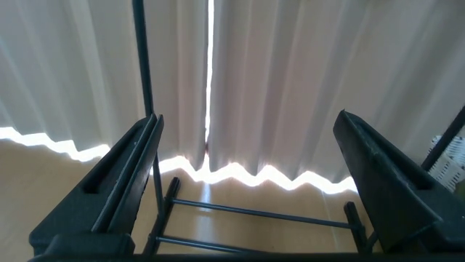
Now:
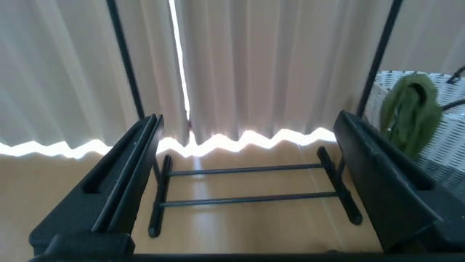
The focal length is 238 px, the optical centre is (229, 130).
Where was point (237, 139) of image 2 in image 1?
[255, 173]
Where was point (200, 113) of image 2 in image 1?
[220, 135]
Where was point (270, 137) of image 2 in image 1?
[293, 178]
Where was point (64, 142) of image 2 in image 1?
[72, 141]
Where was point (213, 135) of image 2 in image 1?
[229, 162]
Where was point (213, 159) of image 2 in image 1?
[225, 190]
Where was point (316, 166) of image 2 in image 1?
[342, 225]
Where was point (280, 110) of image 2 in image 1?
[309, 150]
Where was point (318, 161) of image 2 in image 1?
[345, 220]
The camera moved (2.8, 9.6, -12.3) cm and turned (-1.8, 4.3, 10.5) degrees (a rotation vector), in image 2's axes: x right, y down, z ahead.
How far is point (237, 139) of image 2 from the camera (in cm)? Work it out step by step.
In image 1: (255, 173)
Lens distortion: small
Corrected for the turn = (255, 173) rotated by (1.8, -4.3, -10.5) degrees = (244, 161)
Disparity in y = 161 - 139 = 22 px
Pixels from centre = 161 - 130 = 31 px
Depth = (focal length * move down - pixels from centre * move ahead) / disparity = (238 * 9.6 - 31 * (-12.3)) / 22 = (2284.8 - (-381.3)) / 22 = 2666.1 / 22 = 121.2 cm
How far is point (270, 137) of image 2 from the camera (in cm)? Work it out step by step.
In image 1: (293, 178)
Lens distortion: small
Corrected for the turn = (293, 178) rotated by (1.8, -4.3, -10.5) degrees = (281, 159)
Disparity in y = 159 - 137 = 22 px
Pixels from centre = 159 - 130 = 29 px
Depth = (focal length * move down - pixels from centre * move ahead) / disparity = (238 * 9.6 - 29 * (-12.3)) / 22 = (2284.8 - (-356.7)) / 22 = 2641.5 / 22 = 120.1 cm
